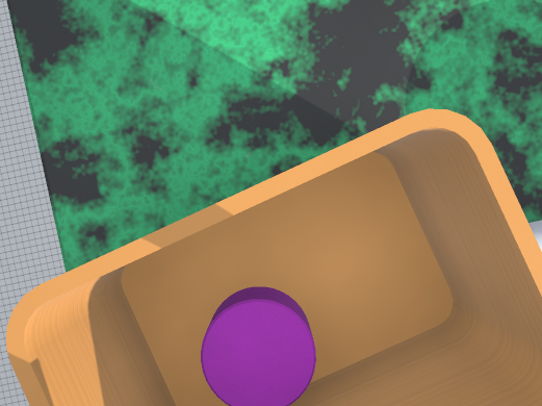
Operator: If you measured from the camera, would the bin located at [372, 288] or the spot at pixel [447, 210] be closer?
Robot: the spot at pixel [447, 210]
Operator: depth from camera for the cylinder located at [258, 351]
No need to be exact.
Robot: 19 cm
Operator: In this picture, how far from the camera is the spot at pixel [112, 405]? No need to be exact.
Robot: 16 cm
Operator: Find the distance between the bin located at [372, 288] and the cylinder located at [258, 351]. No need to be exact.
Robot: 5 cm
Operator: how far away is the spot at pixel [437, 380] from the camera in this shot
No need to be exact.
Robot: 17 cm
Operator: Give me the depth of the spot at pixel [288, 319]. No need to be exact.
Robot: 19 cm
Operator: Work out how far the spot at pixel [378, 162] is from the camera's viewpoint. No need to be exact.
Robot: 22 cm
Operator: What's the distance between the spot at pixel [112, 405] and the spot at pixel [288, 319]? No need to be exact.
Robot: 6 cm
